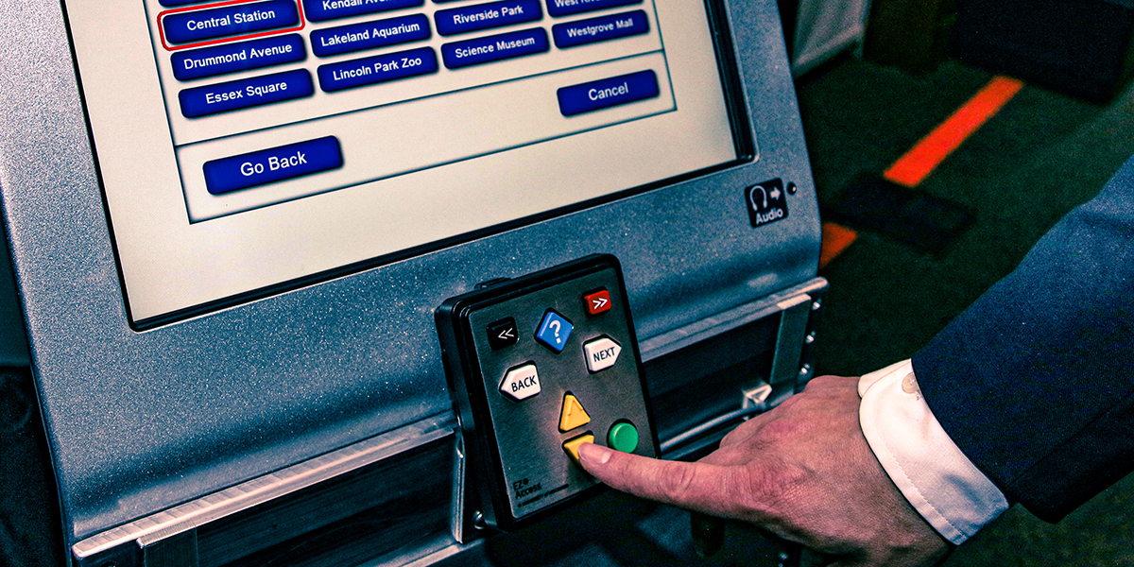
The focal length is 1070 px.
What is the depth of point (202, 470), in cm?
41.1
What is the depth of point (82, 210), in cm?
39.6
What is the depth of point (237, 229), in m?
0.422
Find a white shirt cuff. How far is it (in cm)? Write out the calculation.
Position in the image: (924, 455)
Endpoints: (867, 374), (976, 531)
Span in pixels = √((976 − 867)² + (531 − 374)²) = 191 px
Physical span ≈ 8.5 cm
Depth = focal length × physical span ÷ span in pixels = 1070 × 8.5 ÷ 191 = 47.6 cm
